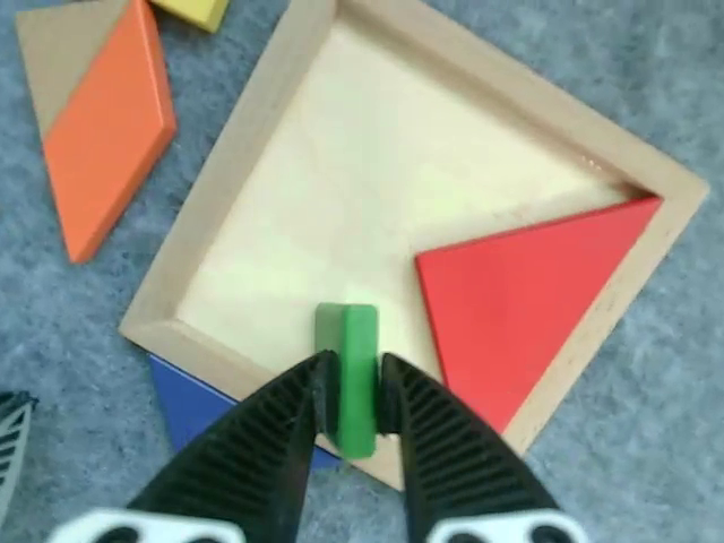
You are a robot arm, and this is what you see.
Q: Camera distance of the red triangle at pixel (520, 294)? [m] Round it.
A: 0.14 m
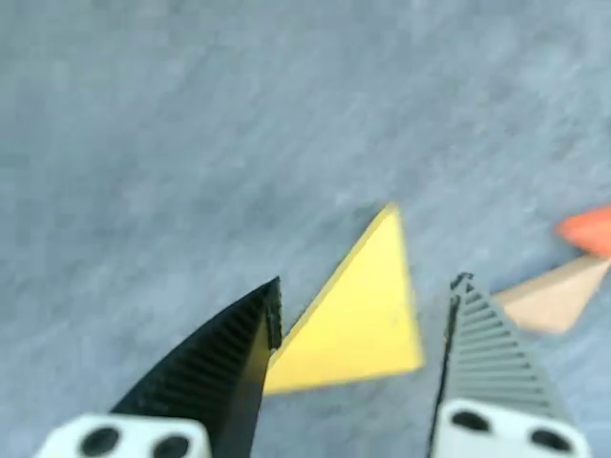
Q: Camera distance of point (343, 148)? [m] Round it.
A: 0.14 m
